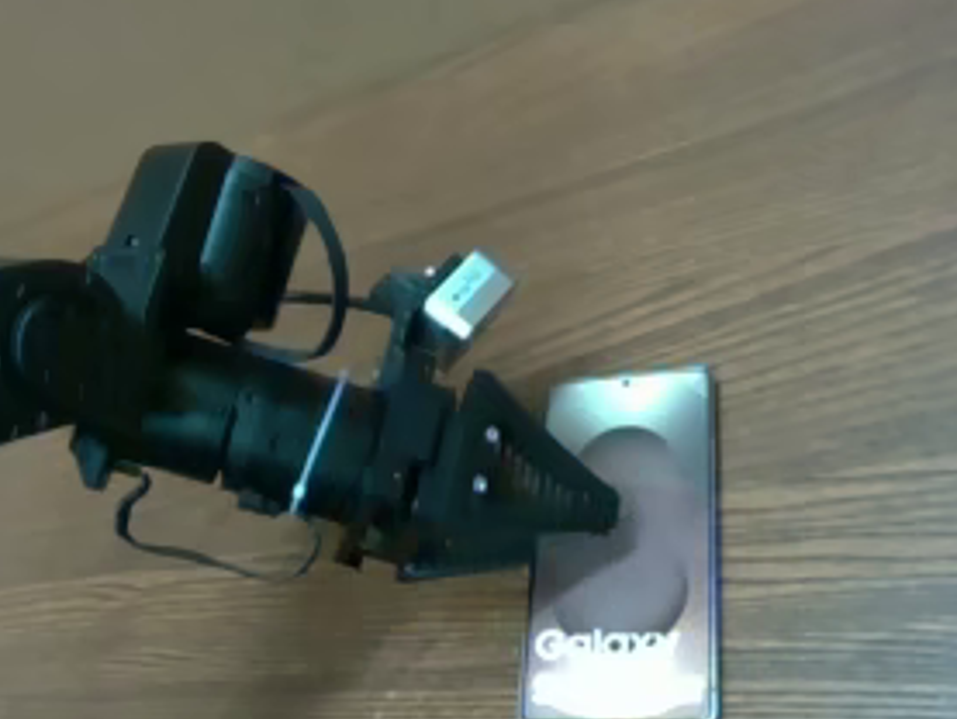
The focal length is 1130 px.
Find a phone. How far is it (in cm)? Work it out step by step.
Location: (623, 596)
Edge pixels: (540, 547), (716, 547)
Span in the image = 716 - 540 = 176 px
Physical span: about 7.9 cm
Distance from the camera = focal length * physical span / span in the image = 1130 * 7.9 / 176 = 50.7 cm
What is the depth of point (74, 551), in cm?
70.5
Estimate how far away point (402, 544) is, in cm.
44.6
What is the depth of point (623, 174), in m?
0.619
